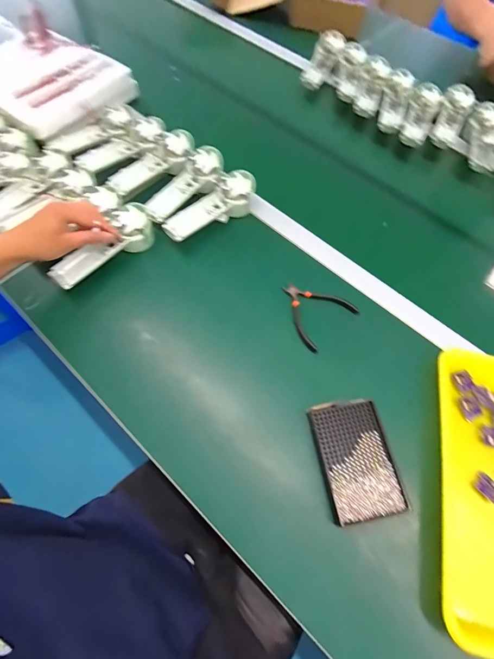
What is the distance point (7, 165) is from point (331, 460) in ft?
2.376

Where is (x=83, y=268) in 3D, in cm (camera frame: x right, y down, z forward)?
(-24.9, -9.3, 47.7)

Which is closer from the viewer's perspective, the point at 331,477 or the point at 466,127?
the point at 331,477

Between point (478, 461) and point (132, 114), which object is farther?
point (132, 114)

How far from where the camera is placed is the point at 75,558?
1.110ft

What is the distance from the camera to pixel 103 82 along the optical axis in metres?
0.610

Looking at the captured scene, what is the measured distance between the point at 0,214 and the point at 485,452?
80.9 cm

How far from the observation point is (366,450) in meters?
0.399

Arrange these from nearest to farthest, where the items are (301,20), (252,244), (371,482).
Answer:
(371,482)
(252,244)
(301,20)

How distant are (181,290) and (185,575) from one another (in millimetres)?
425

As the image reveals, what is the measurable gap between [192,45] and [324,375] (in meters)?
1.324

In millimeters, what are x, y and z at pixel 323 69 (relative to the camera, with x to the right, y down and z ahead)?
(179, -606, 727)

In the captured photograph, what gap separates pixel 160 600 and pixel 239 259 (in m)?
0.492

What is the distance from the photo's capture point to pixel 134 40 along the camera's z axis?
3.788 feet

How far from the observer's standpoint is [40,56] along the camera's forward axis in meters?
0.670

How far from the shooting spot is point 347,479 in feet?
1.261

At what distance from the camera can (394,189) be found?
0.796 meters

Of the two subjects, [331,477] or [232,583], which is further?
[232,583]

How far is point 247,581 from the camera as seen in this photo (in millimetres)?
433

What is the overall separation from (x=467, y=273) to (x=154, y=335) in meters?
0.991

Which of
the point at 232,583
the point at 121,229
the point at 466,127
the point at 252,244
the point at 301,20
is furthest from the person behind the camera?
the point at 301,20

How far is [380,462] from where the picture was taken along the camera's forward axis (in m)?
0.392

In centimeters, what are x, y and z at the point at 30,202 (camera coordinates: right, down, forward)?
(-36.9, -21.6, 53.1)
